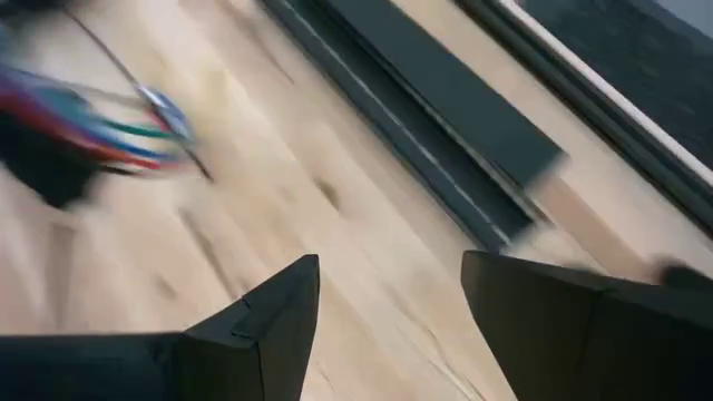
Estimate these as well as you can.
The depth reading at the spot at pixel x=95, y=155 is 40.8 centimetres.
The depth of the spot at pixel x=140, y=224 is 38.0 centimetres.
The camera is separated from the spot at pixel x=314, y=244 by 34.5 centimetres.
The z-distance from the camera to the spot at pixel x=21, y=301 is 38.4 centimetres.
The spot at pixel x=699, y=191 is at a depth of 28.9 centimetres.
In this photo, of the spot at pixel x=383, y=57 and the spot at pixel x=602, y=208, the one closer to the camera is the spot at pixel x=602, y=208.
